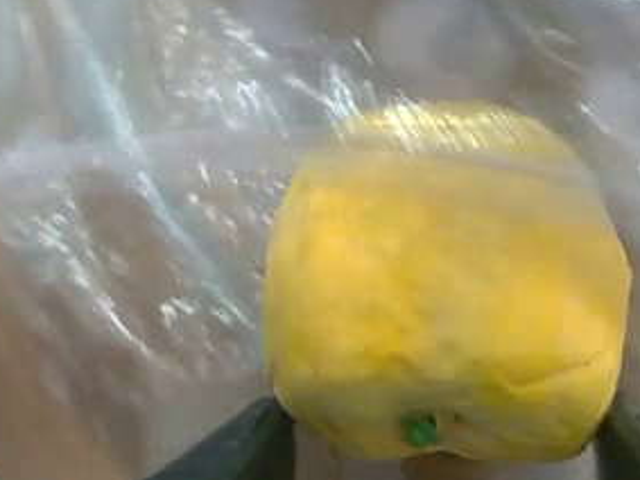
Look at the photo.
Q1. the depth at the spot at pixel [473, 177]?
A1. Around 125 mm

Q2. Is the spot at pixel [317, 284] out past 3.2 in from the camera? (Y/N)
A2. Y

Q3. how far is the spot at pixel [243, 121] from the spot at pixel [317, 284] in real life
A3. Around 80 mm

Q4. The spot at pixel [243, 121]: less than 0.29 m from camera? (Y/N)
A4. Y

